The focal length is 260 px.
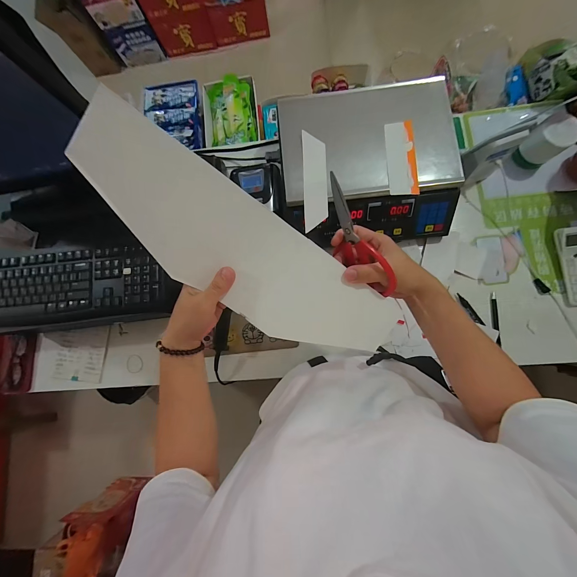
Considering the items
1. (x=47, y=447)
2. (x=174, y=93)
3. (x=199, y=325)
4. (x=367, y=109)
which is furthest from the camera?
(x=47, y=447)

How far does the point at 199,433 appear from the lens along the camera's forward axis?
0.344 meters

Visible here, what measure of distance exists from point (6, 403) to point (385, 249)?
2135 millimetres

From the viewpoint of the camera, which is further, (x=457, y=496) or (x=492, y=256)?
(x=492, y=256)

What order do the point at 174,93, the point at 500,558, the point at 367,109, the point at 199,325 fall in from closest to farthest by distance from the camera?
the point at 500,558 < the point at 199,325 < the point at 367,109 < the point at 174,93

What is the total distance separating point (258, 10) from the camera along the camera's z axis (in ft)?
4.898

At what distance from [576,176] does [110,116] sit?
84.7 centimetres

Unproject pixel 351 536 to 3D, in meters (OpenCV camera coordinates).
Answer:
(0.042, 0.164, 0.172)

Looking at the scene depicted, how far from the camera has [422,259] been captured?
58.2 cm

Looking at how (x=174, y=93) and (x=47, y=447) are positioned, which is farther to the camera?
(x=47, y=447)

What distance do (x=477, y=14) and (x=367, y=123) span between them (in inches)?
81.79

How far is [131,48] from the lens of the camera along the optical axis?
5.356 feet

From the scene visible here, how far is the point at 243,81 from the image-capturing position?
76.0cm

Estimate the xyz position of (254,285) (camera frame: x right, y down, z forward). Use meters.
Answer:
(-0.041, -0.004, 0.314)

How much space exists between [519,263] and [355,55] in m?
1.748

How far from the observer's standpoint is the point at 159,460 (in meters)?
0.313

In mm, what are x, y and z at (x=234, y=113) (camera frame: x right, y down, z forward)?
(-156, -507, 750)

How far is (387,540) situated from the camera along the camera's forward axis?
16.5 cm

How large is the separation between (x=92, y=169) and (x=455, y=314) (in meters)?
0.413

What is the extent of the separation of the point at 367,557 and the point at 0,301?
761 millimetres

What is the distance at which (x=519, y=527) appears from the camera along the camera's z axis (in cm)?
15.2

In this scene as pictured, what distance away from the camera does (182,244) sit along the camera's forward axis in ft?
0.937
